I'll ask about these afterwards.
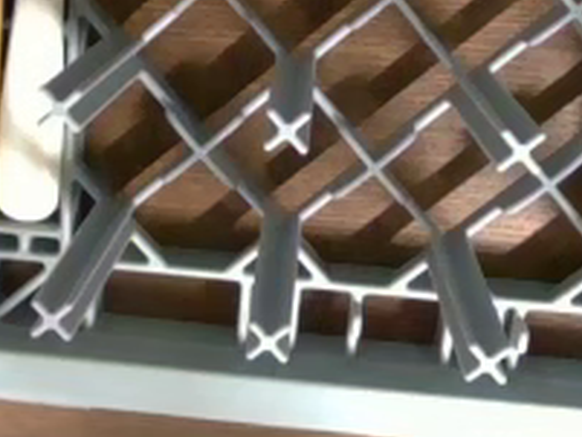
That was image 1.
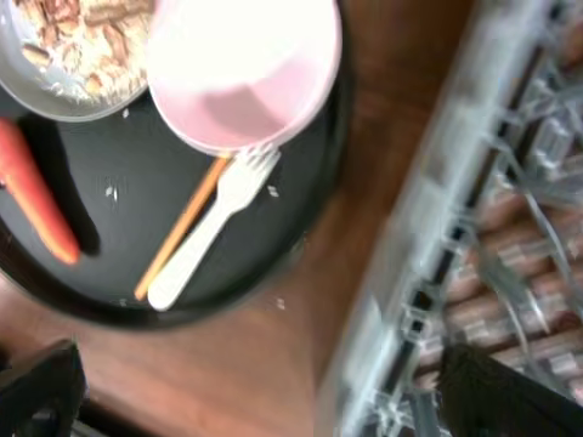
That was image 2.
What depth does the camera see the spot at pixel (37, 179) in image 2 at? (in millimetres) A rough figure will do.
306
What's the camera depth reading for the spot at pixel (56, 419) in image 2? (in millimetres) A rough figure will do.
80
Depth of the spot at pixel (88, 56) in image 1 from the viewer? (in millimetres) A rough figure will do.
293
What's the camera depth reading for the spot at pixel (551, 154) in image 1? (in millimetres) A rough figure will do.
314
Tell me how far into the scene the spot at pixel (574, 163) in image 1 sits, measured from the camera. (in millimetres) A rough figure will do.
309
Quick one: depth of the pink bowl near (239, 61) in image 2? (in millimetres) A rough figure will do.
248
